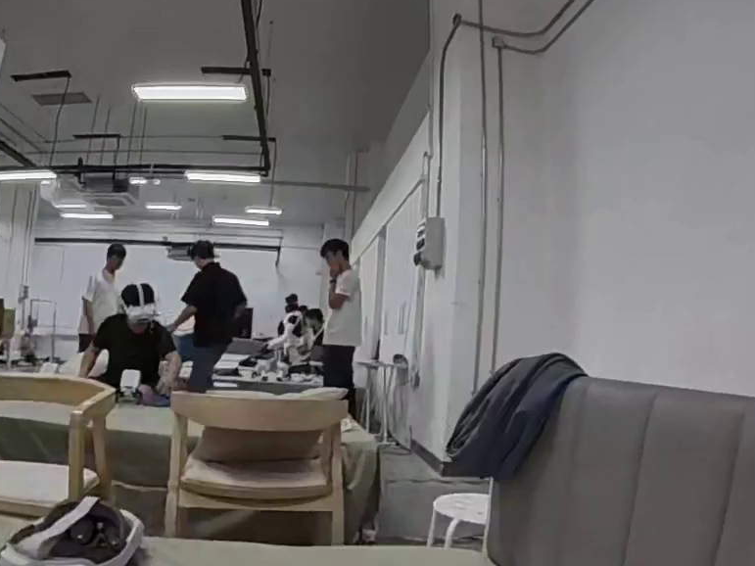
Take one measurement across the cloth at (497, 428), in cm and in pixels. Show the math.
Real span ~ 25.3 cm
Edges: (465, 476), (549, 353)
Apparent span = sqrt((549 - 465)**2 + (476 - 353)**2) = 149 px
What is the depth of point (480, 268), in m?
3.731
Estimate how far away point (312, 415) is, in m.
1.608
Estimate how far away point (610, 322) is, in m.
2.843
